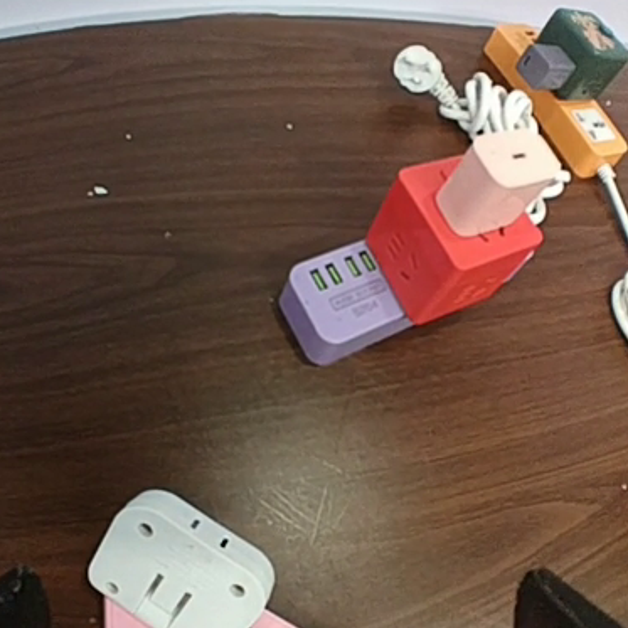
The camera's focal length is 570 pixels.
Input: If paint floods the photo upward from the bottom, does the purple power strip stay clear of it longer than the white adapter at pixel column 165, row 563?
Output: Yes
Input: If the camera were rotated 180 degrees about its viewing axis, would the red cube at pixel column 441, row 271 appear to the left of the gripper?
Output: Yes
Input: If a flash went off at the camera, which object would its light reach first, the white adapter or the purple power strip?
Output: The white adapter
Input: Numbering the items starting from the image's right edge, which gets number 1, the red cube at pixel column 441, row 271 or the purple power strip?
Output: The red cube
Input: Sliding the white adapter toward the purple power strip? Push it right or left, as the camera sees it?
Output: Right
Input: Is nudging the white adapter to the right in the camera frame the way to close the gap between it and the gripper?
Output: Yes
